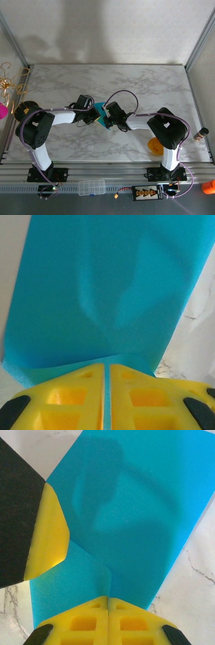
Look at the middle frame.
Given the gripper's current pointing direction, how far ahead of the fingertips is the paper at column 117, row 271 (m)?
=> Still 0.014 meters.
